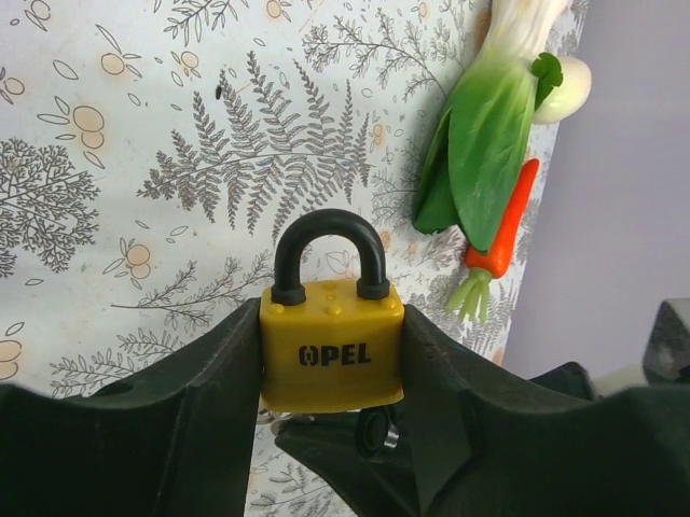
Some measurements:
Q1. If the toy carrot were picked up and set down right beside the black shackle, would it have moved mostly toward the camera or away from the camera?
A1. toward the camera

Q2. If a marble started at the toy carrot and rolled straight toward the left edge of the photo, would it cross the photo's centre line?
A2. yes

Q3. If the toy carrot were shoved straight toward the black shackle, which way would it slide in the camera's view, left or right?
A3. left

Q4. Rebuilding this photo as paper cutout layers, should the padlock be placed in front of the toy carrot?
A4. yes

